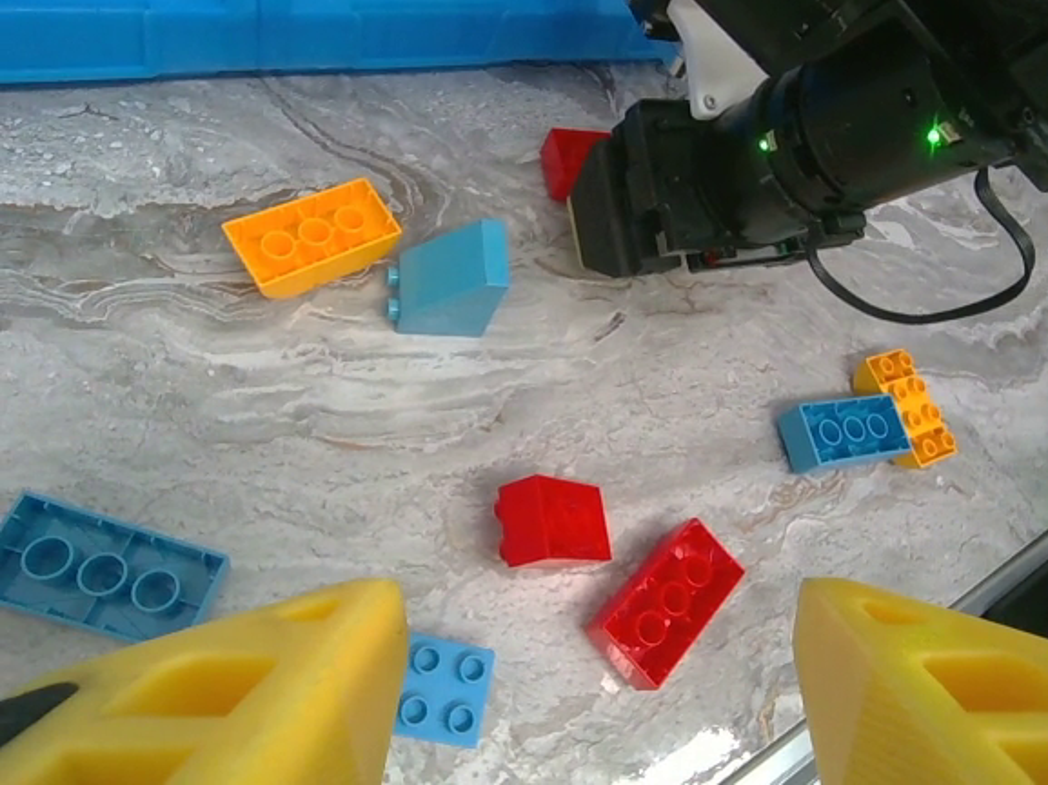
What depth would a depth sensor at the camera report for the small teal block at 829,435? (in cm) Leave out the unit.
36
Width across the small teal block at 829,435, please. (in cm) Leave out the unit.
3
